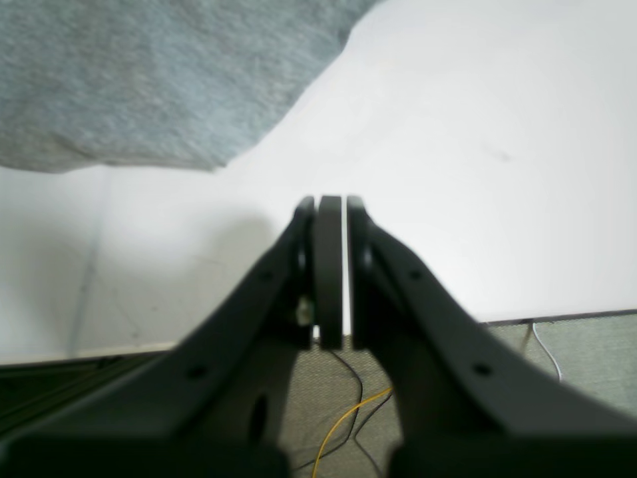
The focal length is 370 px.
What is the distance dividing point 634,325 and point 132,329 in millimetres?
1281

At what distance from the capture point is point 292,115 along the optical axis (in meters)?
0.192

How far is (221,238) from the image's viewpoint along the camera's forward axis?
0.182m

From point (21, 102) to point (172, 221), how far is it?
8.8cm

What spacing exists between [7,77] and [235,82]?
4.14 inches

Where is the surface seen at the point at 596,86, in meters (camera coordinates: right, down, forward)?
(0.162, -0.089, 0.202)

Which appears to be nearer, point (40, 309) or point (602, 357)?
point (40, 309)

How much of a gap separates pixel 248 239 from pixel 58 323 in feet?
0.311

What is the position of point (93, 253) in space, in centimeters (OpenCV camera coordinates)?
(-10.6, 0.7, 18.0)

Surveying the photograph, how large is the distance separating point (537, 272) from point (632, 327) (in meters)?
1.122

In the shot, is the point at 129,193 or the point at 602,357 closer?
the point at 129,193

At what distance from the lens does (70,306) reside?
0.580 feet

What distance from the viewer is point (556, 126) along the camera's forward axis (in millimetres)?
198

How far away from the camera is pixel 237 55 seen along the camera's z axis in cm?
18.8

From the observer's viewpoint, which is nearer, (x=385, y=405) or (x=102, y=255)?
(x=102, y=255)

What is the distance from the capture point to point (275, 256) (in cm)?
9.0

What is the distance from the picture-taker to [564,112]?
199mm

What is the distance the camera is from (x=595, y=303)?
18.7cm

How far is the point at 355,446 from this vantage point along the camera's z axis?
92.4 centimetres

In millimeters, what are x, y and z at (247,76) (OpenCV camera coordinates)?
(-36, -83, 188)

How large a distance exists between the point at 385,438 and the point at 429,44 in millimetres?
967
